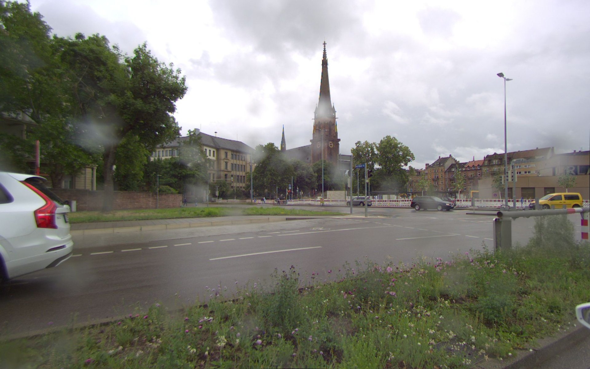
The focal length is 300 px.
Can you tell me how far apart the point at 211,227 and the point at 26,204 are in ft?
34.9

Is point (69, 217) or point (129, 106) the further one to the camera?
point (129, 106)

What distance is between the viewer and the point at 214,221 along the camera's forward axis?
14520 mm

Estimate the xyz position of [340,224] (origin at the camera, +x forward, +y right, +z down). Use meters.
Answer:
(13.10, 1.85, 1.59)

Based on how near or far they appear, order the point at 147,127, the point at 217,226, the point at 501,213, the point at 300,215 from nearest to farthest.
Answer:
the point at 501,213
the point at 217,226
the point at 300,215
the point at 147,127

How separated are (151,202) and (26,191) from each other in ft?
140

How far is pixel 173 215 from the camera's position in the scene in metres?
16.3

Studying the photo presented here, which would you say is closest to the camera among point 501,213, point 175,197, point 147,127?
point 501,213

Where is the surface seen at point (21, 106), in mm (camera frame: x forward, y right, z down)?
(33871, -30913, -8599)

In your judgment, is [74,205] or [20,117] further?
[20,117]

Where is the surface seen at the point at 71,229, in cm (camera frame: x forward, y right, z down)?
(425, -317, 58)

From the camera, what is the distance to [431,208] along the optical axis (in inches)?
1207

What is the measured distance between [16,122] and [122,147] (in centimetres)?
1518

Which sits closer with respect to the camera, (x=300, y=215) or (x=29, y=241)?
(x=29, y=241)

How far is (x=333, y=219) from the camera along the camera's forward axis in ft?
50.0

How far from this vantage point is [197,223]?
14119 mm

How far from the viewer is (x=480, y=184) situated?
55.5 meters

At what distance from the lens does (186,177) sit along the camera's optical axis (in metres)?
60.3

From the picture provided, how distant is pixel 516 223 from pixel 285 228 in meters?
7.68

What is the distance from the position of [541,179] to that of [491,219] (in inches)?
2127

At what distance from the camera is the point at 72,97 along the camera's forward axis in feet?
59.5

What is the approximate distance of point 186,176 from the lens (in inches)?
2466

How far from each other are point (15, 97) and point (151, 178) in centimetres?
2885
